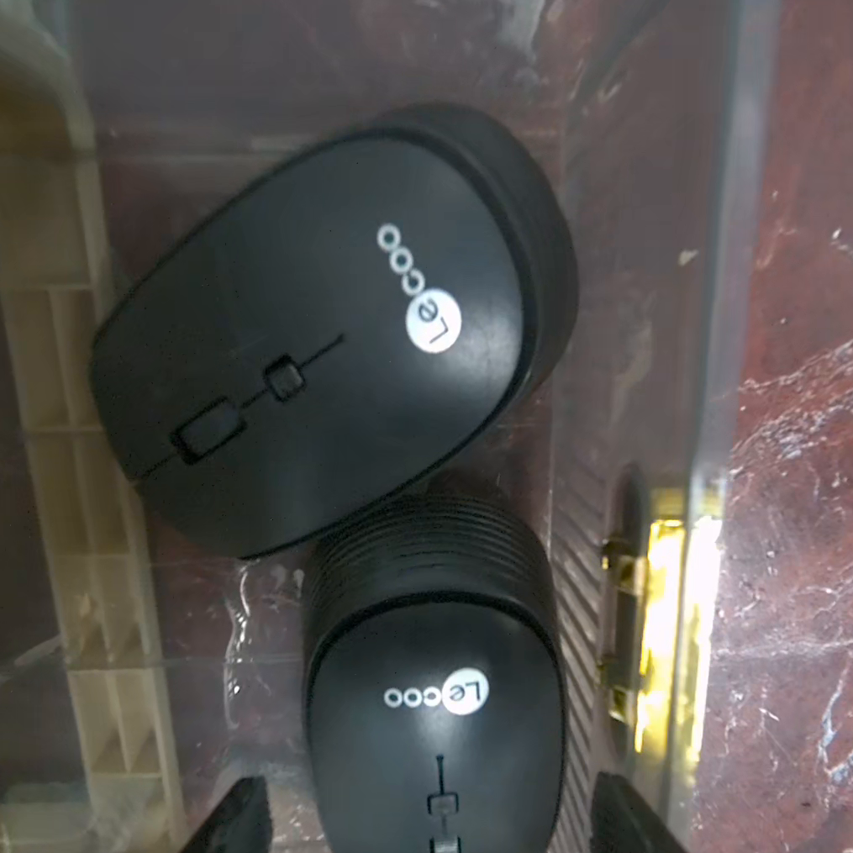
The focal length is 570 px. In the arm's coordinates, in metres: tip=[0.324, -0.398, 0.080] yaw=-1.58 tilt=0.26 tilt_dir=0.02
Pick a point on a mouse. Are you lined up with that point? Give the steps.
Mouse: at (360, 308)
Spot straight below the gripper: (429, 727)
Error right in the picture ≈ -0.012 m
Error up in the picture ≈ 0.076 m
Picture right, in the arm's axes = (cos(yaw), sin(yaw)) = (cos(-1.58), sin(-1.58)) = (-0.009, -1.000)
Picture up, in the arm's axes = (-sin(yaw), cos(yaw)) = (1.000, -0.009)
Move = error right * picture right + error up * picture up = -0.012 * (-0.009, -1.000) + 0.076 * (1.000, -0.009) = (0.076, 0.011) m
Target = tip + move = (0.324, -0.398) + (0.076, 0.011) = (0.400, -0.387) m
Length of the move = sqrt(0.076^2 + 0.011^2) = 0.077 m
Lined up (within 0.02 m)? 0.077 >= 0.02, so no
